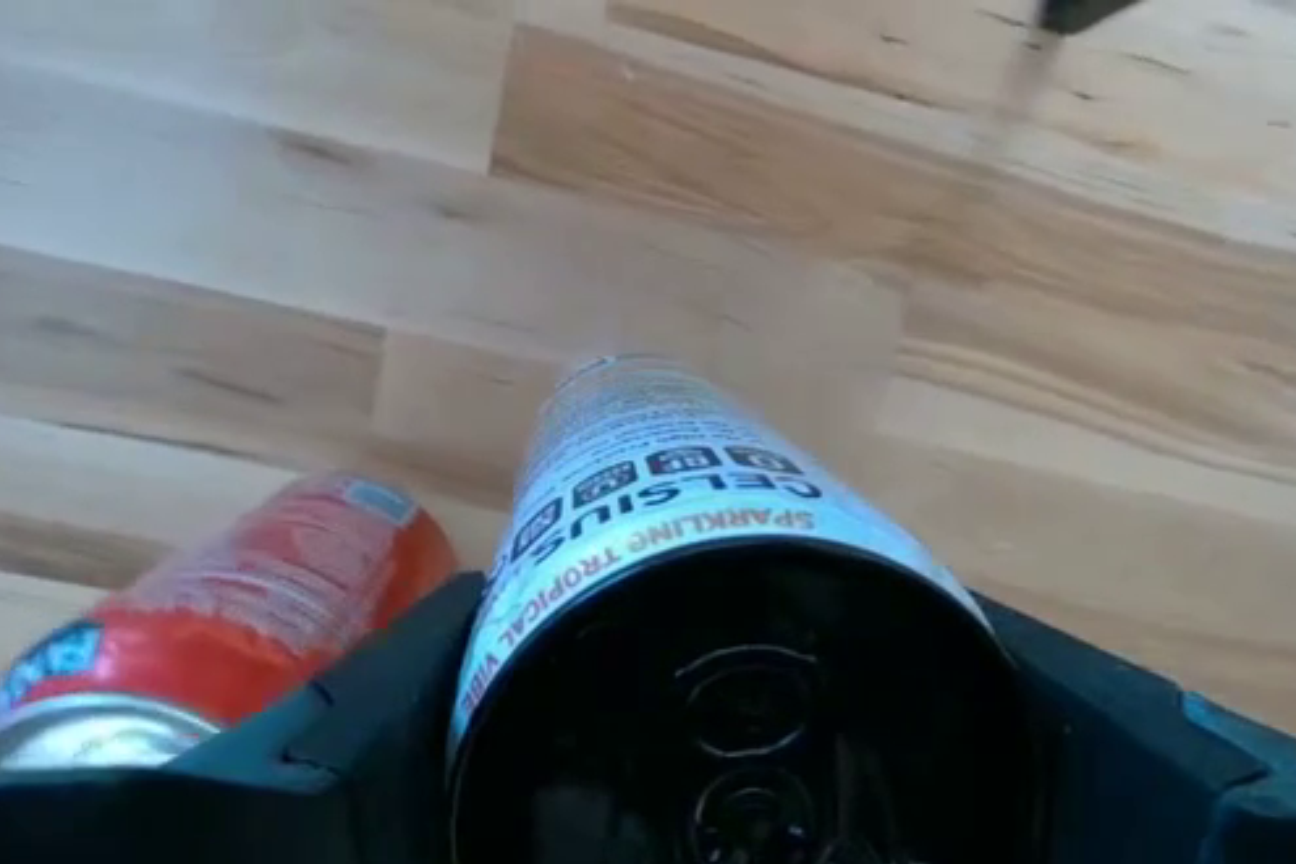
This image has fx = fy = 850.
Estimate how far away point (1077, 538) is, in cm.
25.8
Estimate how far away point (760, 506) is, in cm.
8.1
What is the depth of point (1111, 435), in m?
0.252
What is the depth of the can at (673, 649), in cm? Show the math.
Actual size: about 5.1 cm
Endpoints: (467, 649), (1001, 649)
Apparent size = 1001 - 467 = 534 px
Depth = focal length * actual size / apparent size = 850 * 5.1 / 534 = 8.1 cm
